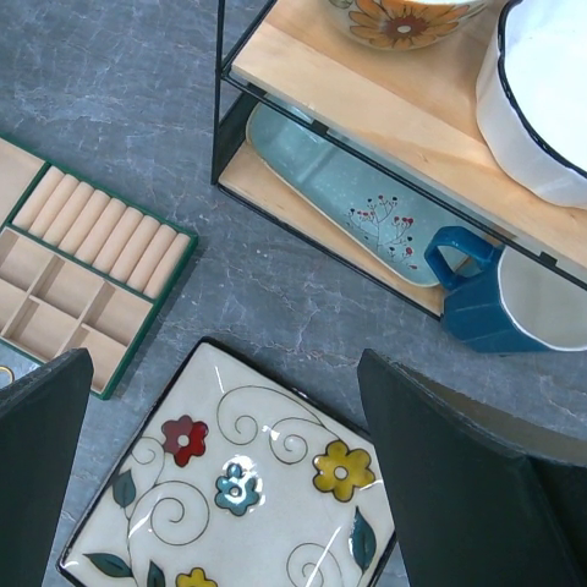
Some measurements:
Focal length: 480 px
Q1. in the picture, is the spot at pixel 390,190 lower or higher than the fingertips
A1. higher

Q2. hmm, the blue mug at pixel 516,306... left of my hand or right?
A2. right

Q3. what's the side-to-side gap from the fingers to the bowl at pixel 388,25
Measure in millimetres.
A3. 82 millimetres to the right

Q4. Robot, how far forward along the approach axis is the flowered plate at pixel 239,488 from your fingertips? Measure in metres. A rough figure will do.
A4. 0.05 metres

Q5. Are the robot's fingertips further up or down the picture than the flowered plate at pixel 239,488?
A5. up

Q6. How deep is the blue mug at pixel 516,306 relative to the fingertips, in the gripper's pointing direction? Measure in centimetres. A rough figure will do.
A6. 11 centimetres

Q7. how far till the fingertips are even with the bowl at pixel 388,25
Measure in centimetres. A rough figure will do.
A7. 17 centimetres

